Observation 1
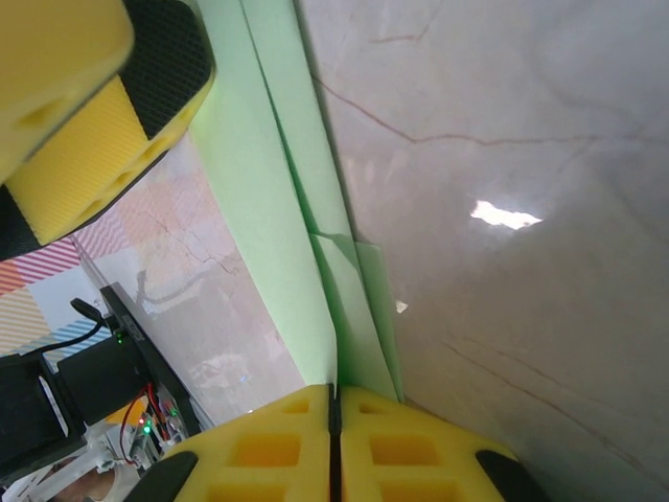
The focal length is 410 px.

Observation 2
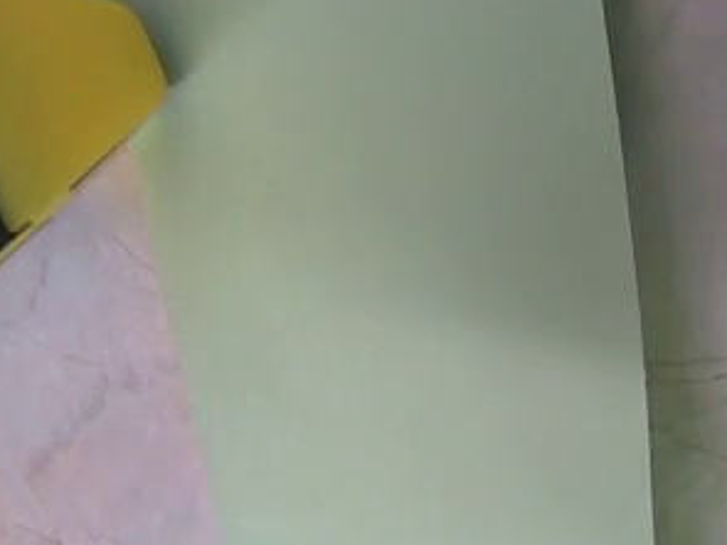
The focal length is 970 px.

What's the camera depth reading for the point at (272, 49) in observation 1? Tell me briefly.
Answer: Close to 6.8 centimeters.
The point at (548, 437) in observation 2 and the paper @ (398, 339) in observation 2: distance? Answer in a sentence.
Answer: My estimate is 2.6 centimeters.
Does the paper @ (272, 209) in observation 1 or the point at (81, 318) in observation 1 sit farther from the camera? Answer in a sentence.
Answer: The point at (81, 318) in observation 1 is further away.
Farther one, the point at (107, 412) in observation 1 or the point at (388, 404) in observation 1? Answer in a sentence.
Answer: The point at (107, 412) in observation 1 lies farther out.
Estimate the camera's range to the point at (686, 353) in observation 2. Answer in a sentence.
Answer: It's 10.4 centimeters away.
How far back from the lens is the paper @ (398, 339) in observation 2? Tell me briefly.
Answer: Roughly 13.7 centimeters.
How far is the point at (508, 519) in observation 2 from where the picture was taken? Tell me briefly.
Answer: 13.2 centimeters or so.
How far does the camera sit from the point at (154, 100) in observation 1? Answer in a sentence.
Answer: It's about 8.5 centimeters away.
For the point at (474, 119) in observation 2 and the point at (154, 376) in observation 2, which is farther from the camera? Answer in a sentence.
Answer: It's the point at (154, 376) in observation 2.
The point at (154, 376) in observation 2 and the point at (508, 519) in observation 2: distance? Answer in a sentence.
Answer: It comes to 8.4 centimeters.
